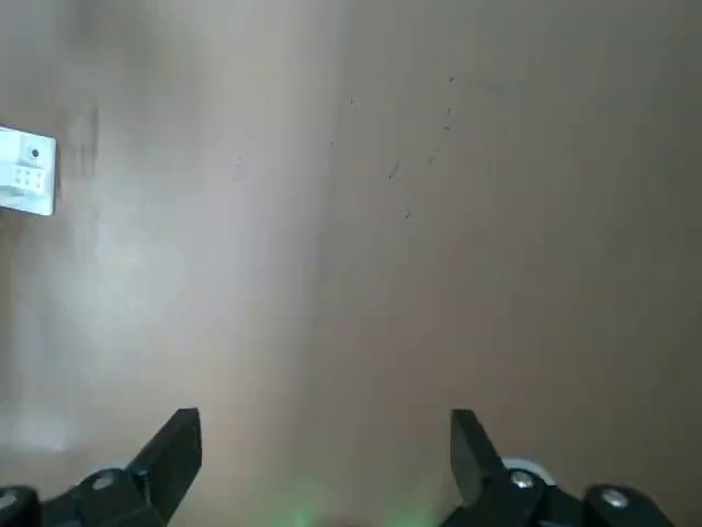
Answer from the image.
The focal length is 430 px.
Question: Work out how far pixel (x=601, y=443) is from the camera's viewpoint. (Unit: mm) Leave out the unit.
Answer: 623

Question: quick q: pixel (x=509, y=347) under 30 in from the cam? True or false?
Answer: true

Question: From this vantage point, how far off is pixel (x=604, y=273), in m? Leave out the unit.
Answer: 0.562

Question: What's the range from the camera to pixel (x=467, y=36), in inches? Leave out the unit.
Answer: 19.6

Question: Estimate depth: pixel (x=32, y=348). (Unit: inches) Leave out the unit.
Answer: 23.7

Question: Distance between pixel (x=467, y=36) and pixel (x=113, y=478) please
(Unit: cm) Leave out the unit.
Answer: 54.5

